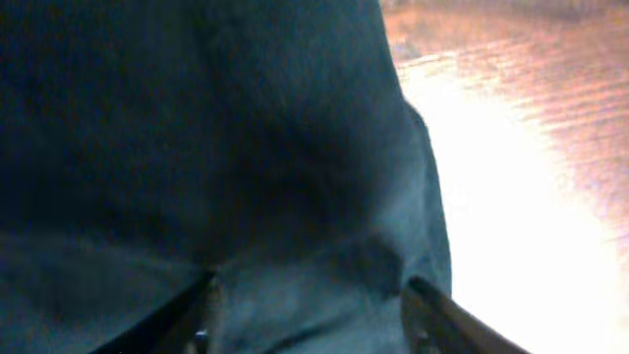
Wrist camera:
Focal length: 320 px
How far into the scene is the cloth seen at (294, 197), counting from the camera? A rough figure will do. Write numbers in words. four inches
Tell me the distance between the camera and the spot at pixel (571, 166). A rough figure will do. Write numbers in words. four inches
